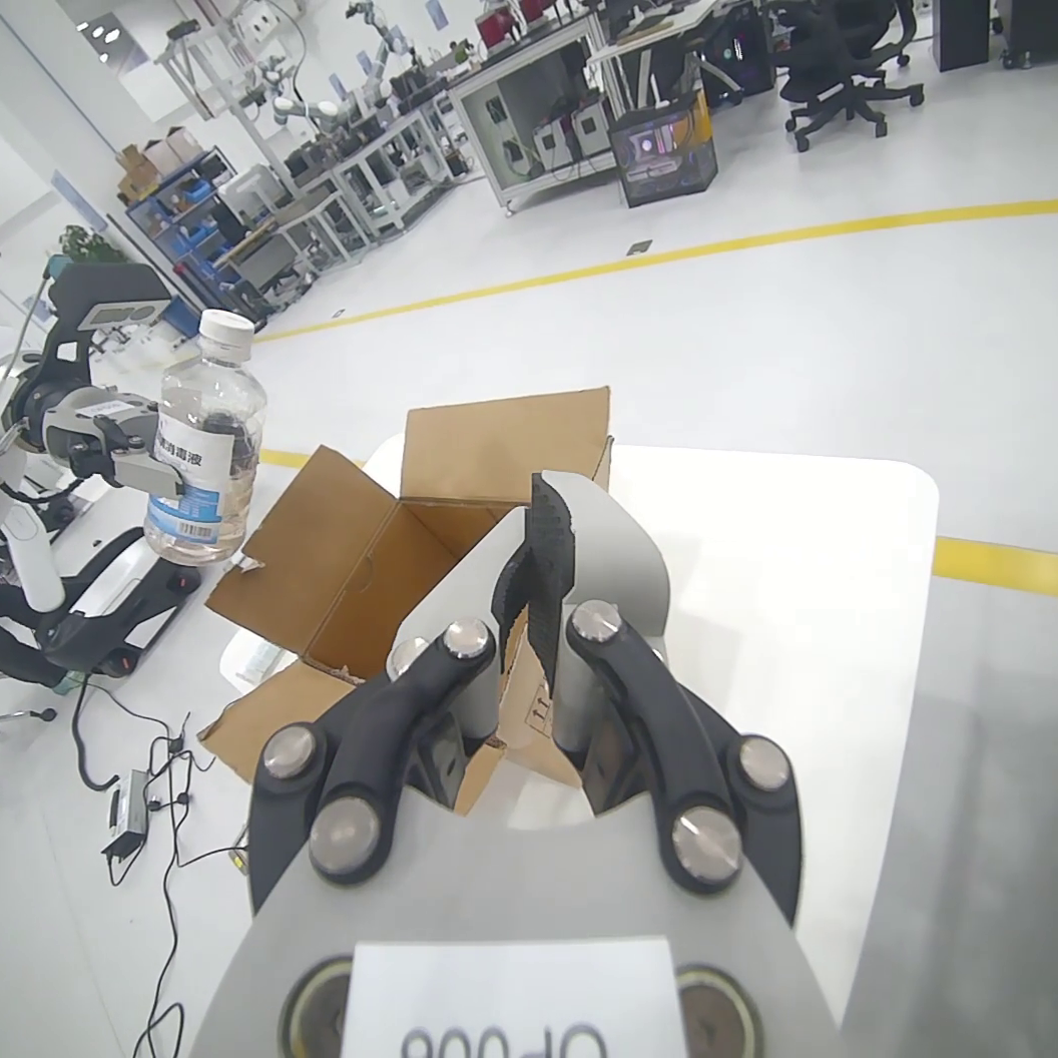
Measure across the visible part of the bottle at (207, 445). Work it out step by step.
True span: about 18.1 cm
Opposite edges: (193, 565), (223, 311)
Span in the image = sqrt((223 - 193)^2 + (565 - 311)^2) = 256 px
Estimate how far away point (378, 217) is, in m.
4.531
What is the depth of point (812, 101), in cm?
231.9
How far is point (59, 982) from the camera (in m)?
1.247
